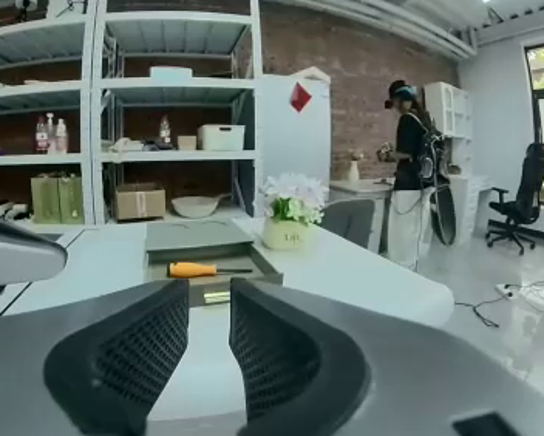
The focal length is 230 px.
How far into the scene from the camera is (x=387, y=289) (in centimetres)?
44.7

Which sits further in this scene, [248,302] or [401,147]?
[401,147]

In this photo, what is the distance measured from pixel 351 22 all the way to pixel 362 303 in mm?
2962

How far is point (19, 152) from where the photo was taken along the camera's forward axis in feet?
3.714

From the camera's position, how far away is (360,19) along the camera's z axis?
203.0 centimetres

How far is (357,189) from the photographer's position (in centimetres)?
202.0

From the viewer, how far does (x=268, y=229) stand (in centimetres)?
60.9

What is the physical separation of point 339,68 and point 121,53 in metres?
2.114

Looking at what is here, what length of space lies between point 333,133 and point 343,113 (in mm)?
258

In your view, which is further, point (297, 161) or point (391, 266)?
point (297, 161)

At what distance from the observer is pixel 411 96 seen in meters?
1.715

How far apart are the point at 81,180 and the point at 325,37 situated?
2570 millimetres

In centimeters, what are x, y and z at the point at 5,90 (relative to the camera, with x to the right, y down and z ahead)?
(-145.3, -65.6, 62.2)

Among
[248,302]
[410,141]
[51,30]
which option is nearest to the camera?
[248,302]

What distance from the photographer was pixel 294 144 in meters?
1.493

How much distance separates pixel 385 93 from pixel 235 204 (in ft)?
7.241

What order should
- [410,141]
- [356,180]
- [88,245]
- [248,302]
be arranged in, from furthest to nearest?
[356,180], [410,141], [88,245], [248,302]

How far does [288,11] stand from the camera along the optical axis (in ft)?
5.945

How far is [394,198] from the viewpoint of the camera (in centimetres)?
192.7

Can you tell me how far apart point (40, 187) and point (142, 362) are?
1.480 metres

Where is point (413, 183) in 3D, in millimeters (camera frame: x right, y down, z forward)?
(1117, -229, 1799)

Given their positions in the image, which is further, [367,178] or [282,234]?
[367,178]

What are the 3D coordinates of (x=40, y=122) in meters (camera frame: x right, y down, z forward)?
(-1.246, -0.478, 0.801)
